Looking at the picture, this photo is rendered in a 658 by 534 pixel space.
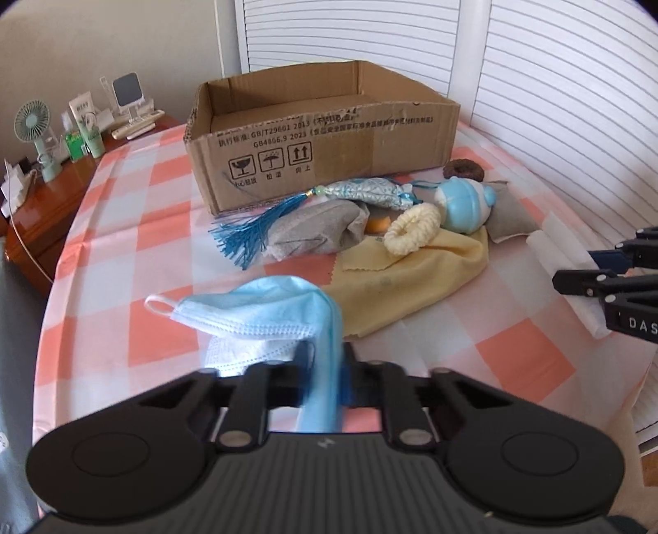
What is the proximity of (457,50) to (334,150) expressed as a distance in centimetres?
34.5

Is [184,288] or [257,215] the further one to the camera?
[257,215]

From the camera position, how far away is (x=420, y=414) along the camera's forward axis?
0.226 feet

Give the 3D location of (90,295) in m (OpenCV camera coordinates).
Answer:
(-0.199, 0.016, 0.205)

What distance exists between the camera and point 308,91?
16.36 inches

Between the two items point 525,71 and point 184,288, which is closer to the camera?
point 184,288

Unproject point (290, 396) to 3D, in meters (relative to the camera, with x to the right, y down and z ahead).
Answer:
(-0.012, 0.041, 0.099)

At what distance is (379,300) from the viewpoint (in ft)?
0.620

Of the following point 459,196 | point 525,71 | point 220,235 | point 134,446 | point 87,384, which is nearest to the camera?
point 134,446

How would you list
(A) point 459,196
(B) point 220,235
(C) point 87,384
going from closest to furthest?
(C) point 87,384 < (A) point 459,196 < (B) point 220,235

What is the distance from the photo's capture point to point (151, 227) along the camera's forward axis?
10.05 inches

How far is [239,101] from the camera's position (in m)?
0.393

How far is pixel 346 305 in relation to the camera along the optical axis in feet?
0.606

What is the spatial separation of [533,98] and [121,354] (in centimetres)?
57.5

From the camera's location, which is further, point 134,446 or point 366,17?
point 366,17

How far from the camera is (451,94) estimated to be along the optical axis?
1.375ft

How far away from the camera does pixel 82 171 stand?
47.8cm

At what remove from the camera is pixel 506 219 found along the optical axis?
0.228 metres

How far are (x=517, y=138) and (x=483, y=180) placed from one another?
201mm

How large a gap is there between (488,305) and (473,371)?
0.180ft

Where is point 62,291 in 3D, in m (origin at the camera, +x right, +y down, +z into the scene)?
(-0.243, 0.014, 0.206)

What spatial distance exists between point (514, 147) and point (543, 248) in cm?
31.5

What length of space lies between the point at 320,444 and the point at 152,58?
1.042 metres
